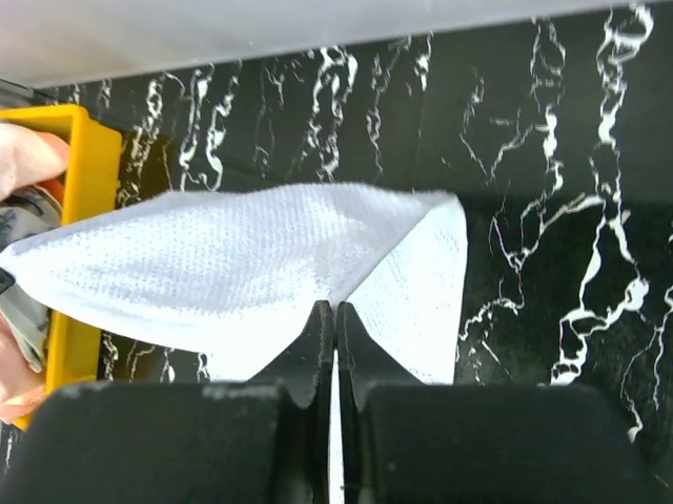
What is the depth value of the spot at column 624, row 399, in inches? 10.1 inches
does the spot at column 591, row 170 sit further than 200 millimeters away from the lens yes
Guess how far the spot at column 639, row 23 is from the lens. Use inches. 10.1 inches
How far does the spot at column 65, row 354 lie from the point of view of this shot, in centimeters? 45.5 centimeters
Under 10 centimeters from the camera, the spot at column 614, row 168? no
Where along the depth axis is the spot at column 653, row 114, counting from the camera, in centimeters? 25.3 centimeters
